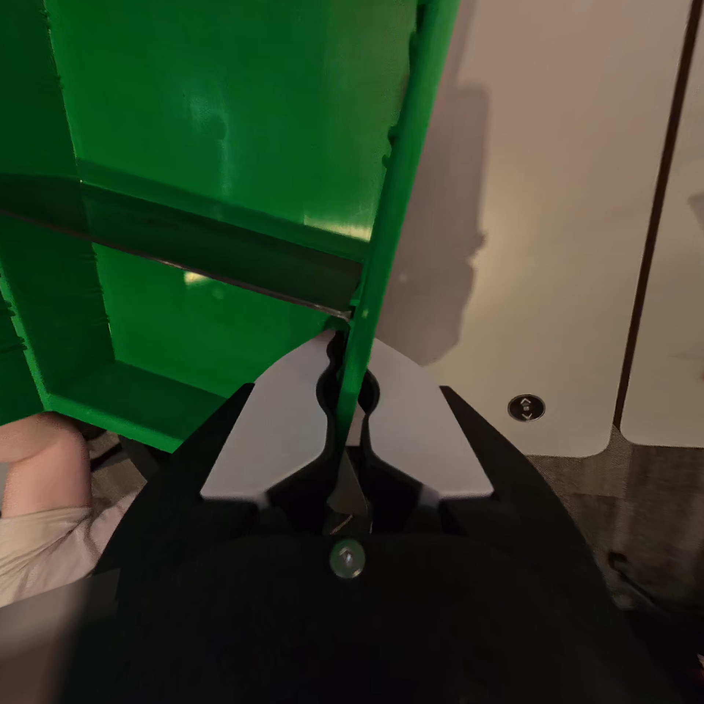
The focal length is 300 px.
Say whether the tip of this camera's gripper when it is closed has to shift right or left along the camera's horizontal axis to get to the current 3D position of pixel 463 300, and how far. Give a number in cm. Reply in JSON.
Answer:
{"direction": "right", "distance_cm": 10.9}

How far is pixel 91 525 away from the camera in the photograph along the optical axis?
1.667ft

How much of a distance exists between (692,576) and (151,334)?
194.1 centimetres

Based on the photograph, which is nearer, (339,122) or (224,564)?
(224,564)

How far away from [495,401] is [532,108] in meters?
0.255

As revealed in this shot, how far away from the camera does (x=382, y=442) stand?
0.249ft

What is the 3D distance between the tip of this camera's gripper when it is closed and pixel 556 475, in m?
1.345

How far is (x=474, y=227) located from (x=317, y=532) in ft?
2.143

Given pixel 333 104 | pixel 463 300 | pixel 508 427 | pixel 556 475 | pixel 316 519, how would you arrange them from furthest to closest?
pixel 556 475 > pixel 316 519 > pixel 508 427 > pixel 463 300 > pixel 333 104

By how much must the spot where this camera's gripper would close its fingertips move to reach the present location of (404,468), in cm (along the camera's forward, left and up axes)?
(-7.6, -1.4, -3.4)

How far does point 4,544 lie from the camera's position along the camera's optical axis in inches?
18.01

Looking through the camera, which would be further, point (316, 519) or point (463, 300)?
point (316, 519)

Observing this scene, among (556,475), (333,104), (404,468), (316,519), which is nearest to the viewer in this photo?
(404,468)

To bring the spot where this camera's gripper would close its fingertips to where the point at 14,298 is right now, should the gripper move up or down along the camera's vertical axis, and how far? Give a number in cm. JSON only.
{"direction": "up", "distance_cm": 2.3}

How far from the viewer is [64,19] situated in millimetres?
143

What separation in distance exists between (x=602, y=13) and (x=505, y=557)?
1.036 ft

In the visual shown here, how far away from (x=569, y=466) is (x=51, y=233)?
1.440 metres

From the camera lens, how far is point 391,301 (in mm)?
306

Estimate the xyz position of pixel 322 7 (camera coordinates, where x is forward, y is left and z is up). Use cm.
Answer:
(12.2, 1.2, 14.3)

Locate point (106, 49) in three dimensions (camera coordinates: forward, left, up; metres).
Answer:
(0.146, 0.121, 0.149)

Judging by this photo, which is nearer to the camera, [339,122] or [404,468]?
[404,468]

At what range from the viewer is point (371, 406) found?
0.095m

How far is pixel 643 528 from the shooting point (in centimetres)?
111.8

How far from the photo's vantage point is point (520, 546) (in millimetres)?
55

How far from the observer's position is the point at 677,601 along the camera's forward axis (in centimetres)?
120.3

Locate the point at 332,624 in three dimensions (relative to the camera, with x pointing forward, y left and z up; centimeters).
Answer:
(4.3, 0.3, -4.0)

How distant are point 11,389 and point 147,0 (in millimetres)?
213
